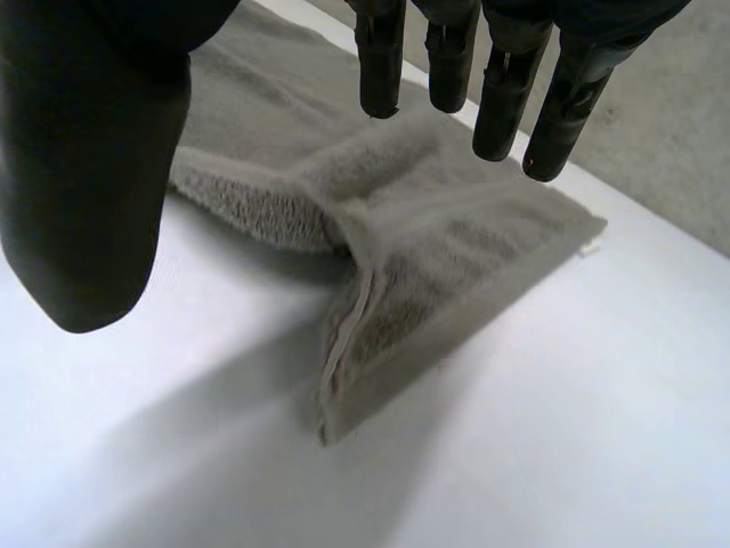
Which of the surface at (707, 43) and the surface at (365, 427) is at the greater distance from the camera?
The surface at (707, 43).
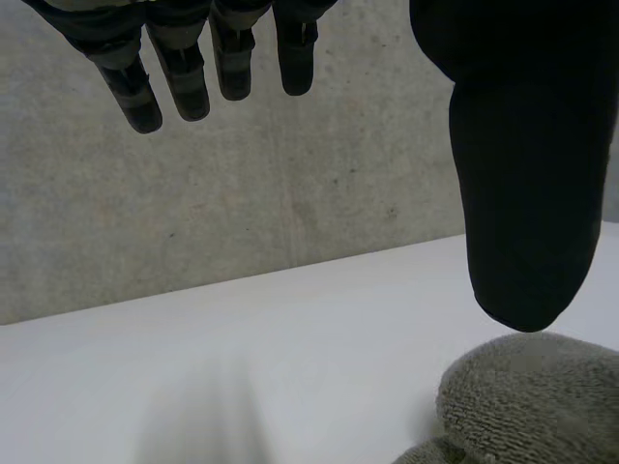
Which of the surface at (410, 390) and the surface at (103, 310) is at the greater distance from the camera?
The surface at (103, 310).
